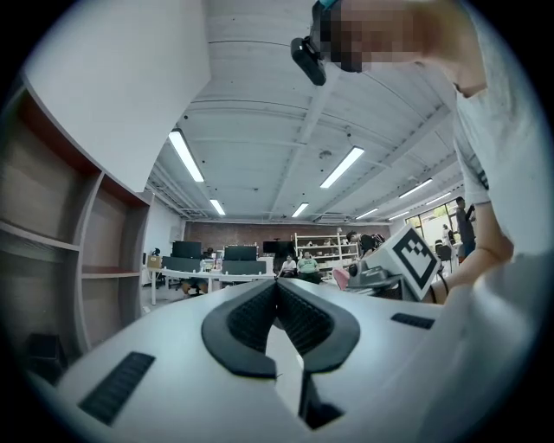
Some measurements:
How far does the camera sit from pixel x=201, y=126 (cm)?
157.4 cm.
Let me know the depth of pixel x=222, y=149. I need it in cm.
208.2 cm.
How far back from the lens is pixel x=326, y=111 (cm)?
143.6 cm.
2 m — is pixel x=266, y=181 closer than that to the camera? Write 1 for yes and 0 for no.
0
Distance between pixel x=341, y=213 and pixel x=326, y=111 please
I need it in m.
4.531 m.
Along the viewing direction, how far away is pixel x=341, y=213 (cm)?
523.1 cm.
